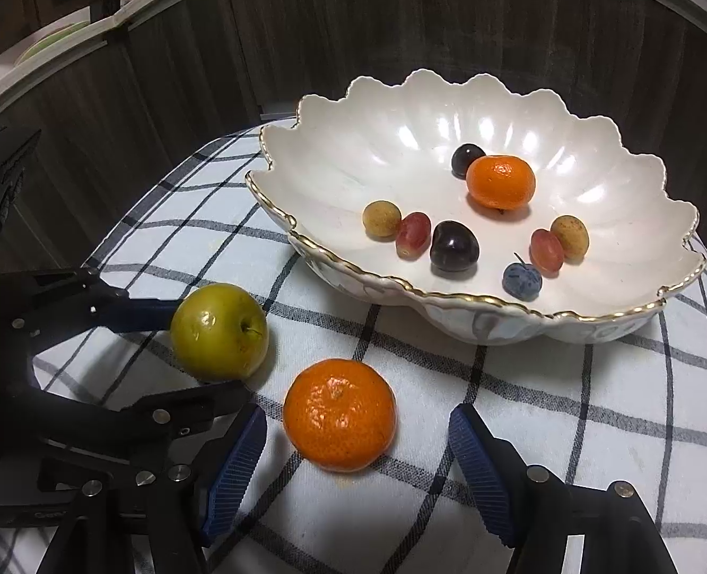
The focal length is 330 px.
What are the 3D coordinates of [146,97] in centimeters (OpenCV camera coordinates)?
(-55.2, -52.9, 64.4)

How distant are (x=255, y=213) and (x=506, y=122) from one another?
235 millimetres

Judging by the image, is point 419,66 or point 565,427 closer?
point 565,427

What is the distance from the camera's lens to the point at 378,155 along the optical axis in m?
0.259

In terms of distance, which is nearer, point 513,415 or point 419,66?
point 513,415

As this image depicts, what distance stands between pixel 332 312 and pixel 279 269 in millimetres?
49

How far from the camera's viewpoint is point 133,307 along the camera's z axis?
13.9cm

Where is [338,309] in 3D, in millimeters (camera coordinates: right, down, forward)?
(-8, 12, 176)

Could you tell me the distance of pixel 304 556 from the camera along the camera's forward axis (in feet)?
0.315

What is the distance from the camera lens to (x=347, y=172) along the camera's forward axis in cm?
24.0

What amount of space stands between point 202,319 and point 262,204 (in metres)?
0.058

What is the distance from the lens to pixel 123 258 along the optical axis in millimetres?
232

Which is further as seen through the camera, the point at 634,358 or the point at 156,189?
the point at 156,189

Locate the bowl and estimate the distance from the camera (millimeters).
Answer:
(352, 135), 250 millimeters

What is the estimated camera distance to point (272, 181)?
0.552 ft

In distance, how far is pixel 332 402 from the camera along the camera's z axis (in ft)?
0.360

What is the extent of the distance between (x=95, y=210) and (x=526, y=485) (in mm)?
934

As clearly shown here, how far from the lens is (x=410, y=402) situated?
0.454 feet
